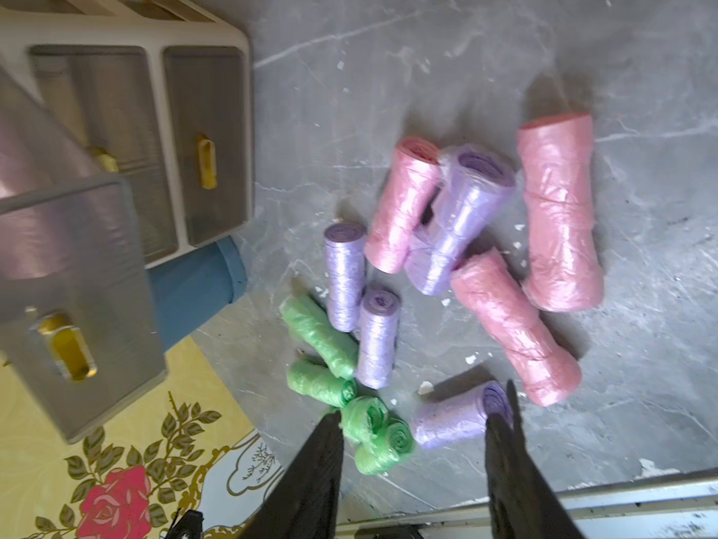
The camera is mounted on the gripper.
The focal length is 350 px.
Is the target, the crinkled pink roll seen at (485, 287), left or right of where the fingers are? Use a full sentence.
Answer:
Compared with the jaws, the crinkled pink roll seen at (485, 287) is off to the right.
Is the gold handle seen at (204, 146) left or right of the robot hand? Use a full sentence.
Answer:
The gold handle seen at (204, 146) is positioned to the gripper's left.
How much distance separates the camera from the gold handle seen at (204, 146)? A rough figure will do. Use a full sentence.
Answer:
In this image, the depth of the gold handle seen at (204, 146) is roughly 320 mm.
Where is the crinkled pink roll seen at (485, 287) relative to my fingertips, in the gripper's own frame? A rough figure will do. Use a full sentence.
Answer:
The TCP reaches the crinkled pink roll seen at (485, 287) after a tool-frame translation of 51 mm right, 44 mm down and 130 mm forward.
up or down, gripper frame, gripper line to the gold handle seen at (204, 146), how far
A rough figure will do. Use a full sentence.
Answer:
The up/down offset of the gold handle seen at (204, 146) from the tool axis, in the gripper's frame, is 13 mm up.
